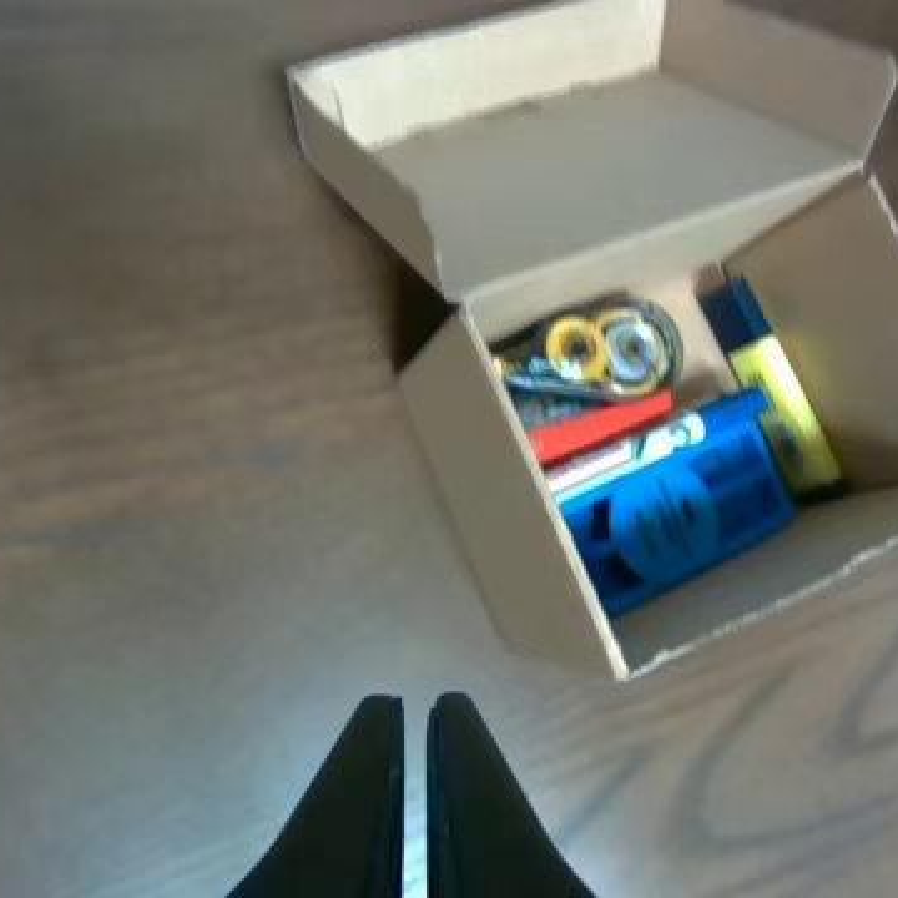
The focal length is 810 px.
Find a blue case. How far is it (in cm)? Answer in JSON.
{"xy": [662, 520], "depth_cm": 35.5}
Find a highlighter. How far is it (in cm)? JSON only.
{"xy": [794, 435], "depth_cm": 38.9}
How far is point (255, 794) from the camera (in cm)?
32.3
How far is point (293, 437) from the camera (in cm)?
34.8
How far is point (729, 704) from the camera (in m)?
0.381
